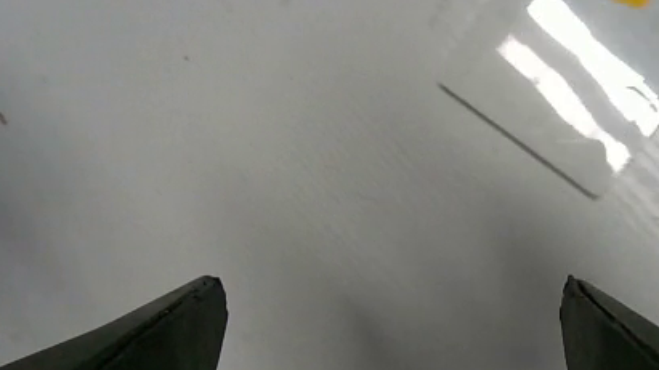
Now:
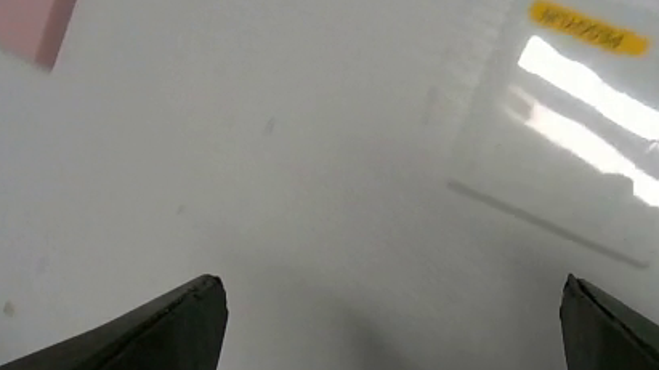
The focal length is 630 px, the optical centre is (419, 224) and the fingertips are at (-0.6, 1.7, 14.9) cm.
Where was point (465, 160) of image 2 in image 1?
[460, 68]
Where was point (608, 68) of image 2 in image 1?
[607, 12]
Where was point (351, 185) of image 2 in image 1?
[352, 68]
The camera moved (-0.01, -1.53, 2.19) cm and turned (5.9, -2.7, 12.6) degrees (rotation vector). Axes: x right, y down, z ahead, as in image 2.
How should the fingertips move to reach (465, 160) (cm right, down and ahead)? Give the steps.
Same point in image 1: (460, 68)
Lens distortion: small
Corrected for the turn = (460, 68) rotated by (-5.9, 2.7, -12.6) degrees = (461, 126)
Parallax in y = 126 - 160 = -34 px
Pixels from centre = 126 - 224 = -98 px
Depth = (focal length × move down - pixels from centre × move ahead) / parallax = (630 × (-1.53) - (-98) × 2.19) / (-34) = (-963.9 - (-214.62)) / (-34) = -749.28 / (-34) = 22.0 cm
Right of the camera = (x - centre x) × depth / focal length = (465 - 419) × 22.0 / 630 = 1.6 cm
Down from the camera = (y - centre y) × depth / focal length = (160 - 224) × 22.0 / 630 = -2.2 cm
From the fingertips = (right, down, depth) - fingertips = (1.6, -2.2, 22.0) - (-0.6, 1.7, 14.9) = (2.2, -3.9, 7.1) cm
Would closing now pinch that exact spot? no
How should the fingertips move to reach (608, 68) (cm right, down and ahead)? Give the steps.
Same point in image 1: (607, 12)
Lens distortion: small
Corrected for the turn = (607, 12) rotated by (-5.9, 2.7, -12.6) degrees = (590, 41)
Parallax in y = 41 - 68 = -27 px
Pixels from centre = 41 - 224 = -183 px
Depth = (focal length × move down - pixels from centre × move ahead) / parallax = (630 × (-1.53) - (-183) × 2.19) / (-27) = (-963.9 - (-400.77)) / (-27) = -563.13 / (-27) = 20.9 cm
Right of the camera = (x - centre x) × depth / focal length = (608 - 419) × 20.9 / 630 = 6.3 cm
Down from the camera = (y - centre y) × depth / focal length = (68 - 224) × 20.9 / 630 = -5.2 cm
From the fingertips = (right, down, depth) - fingertips = (6.3, -5.2, 20.9) - (-0.6, 1.7, 14.9) = (6.9, -6.9, 6.0) cm
Would closing now pinch that exact spot? no
